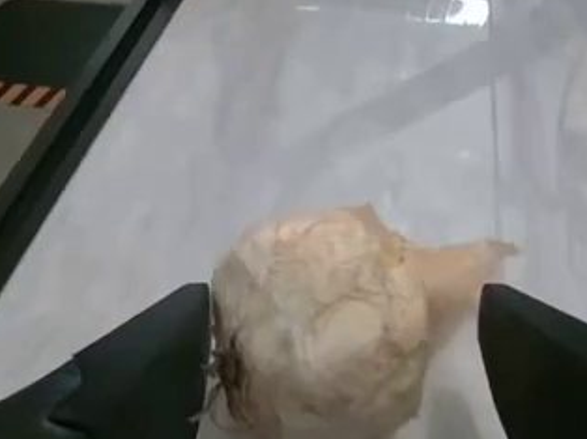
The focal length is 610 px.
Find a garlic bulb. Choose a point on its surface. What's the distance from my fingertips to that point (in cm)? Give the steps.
Where the fingertips would meet: pixel (353, 305), depth ≈ 10.9 cm
Garlic bulb: pixel (346, 299), depth ≈ 8.7 cm
Forward = object depth - fingertip depth = 8.7 - 10.9 = -2.2 cm
Right of the fingertips ≈ -0.3 cm
Down from the fingertips ≈ -0.4 cm
Straight-line distance = √(forward² + right² + down²) = √((-2.2)² + (-0.3)² + (-0.4)²) = 2.3 cm
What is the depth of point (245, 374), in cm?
8.8
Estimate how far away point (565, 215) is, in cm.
14.9
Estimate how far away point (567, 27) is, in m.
0.208
